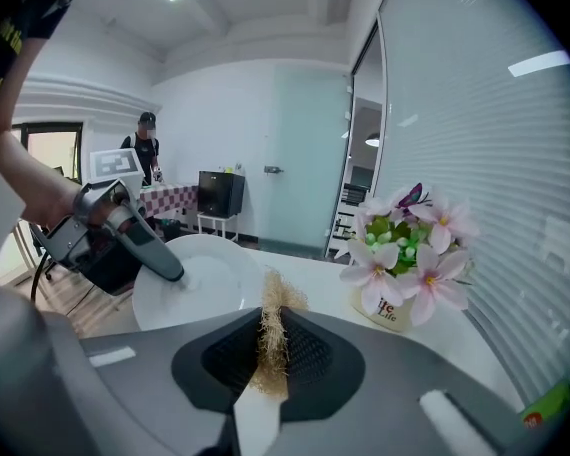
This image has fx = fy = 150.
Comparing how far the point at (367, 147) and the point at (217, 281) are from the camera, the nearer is the point at (217, 281).
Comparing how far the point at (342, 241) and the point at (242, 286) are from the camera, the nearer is the point at (242, 286).
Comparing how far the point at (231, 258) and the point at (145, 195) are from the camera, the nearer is the point at (231, 258).
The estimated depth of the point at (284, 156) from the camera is 170cm.
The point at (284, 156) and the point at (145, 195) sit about 148cm from each other.
